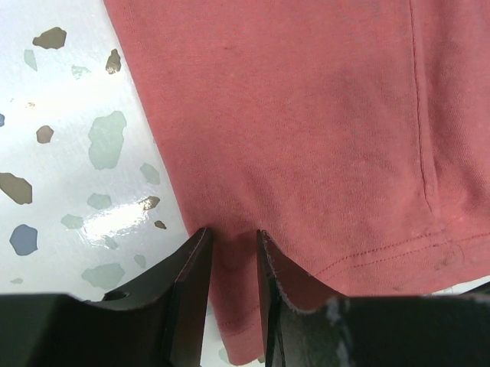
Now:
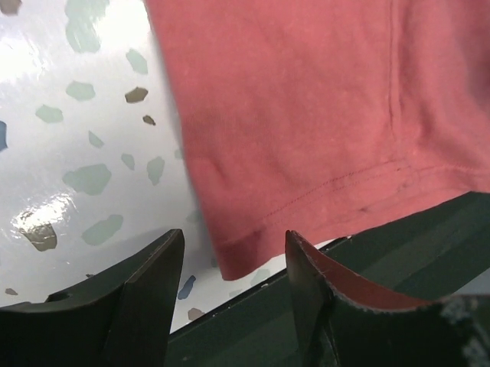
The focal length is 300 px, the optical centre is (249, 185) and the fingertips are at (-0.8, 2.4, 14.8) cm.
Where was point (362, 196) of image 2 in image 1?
[390, 276]
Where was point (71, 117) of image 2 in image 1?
[91, 223]
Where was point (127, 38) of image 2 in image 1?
[141, 155]
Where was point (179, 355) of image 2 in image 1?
out of view
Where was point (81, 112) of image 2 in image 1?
[99, 219]
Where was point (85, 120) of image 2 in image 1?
[102, 225]
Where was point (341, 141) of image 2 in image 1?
[362, 214]
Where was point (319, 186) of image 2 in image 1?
[338, 261]
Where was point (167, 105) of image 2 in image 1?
[176, 211]
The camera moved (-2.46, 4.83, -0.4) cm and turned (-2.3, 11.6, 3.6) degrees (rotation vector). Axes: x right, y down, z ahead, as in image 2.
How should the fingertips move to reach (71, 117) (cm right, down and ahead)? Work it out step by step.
Same point in image 1: (91, 223)
Lens distortion: small
With the camera's turn undone = (91, 223) rotated by (2.3, -11.6, -3.6) degrees = (7, 229)
Parallax in y = 229 - 117 = 112 px
Pixels from centre = 229 - 185 = 44 px
Depth = (focal length · move down - pixels from centre · move ahead) / parallax = (300 · 4.83 - 44 · (-0.4)) / 112 = (1449 - (-17.6)) / 112 = 1466.6 / 112 = 13.1 cm
Right of the camera = (x - centre x) · depth / focal length = (71 - 249) · 13.1 / 300 = -7.8 cm
Down from the camera = (y - centre y) · depth / focal length = (117 - 185) · 13.1 / 300 = -3.0 cm
Offset = (right, down, depth) - fingertips = (-7.8, -3.0, 13.1) - (-0.8, 2.4, 14.8) = (-7.0, -5.4, -1.7) cm
Between the fingers? no
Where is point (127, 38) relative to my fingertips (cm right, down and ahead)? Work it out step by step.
Same point in image 1: (141, 155)
Lens distortion: small
With the camera's turn undone = (141, 155) rotated by (2.3, -11.6, -3.6) degrees = (63, 149)
Parallax in y = 149 - 38 = 111 px
Pixels from centre = 149 - 185 = -36 px
Depth = (focal length · move down - pixels from centre · move ahead) / parallax = (300 · 4.83 - (-36) · (-0.4)) / 111 = (1449 - 14.4) / 111 = 1434.6 / 111 = 12.9 cm
Right of the camera ≈ -5.4 cm
Down from the camera ≈ -6.5 cm
Offset = (right, down, depth) - fingertips = (-5.4, -6.5, 12.9) - (-0.8, 2.4, 14.8) = (-4.6, -8.9, -1.9) cm
Between the fingers? no
